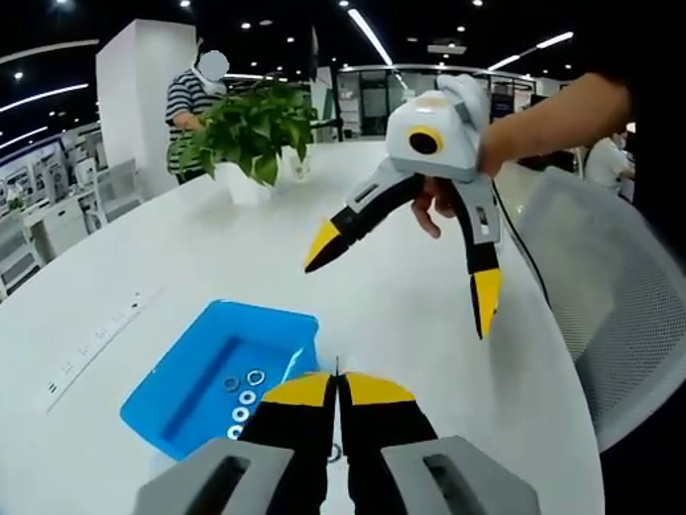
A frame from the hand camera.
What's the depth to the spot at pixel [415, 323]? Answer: About 30.7 cm
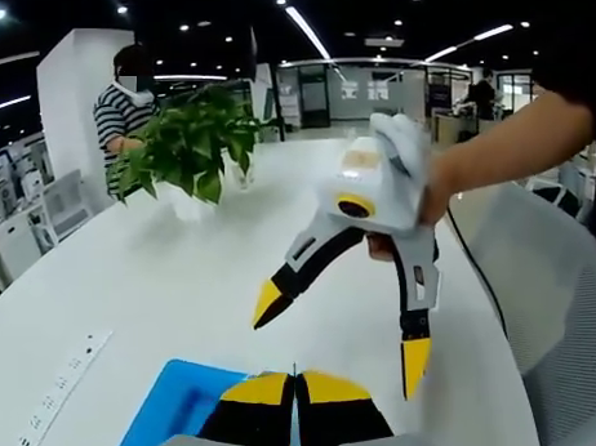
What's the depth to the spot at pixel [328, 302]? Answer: About 37.3 cm
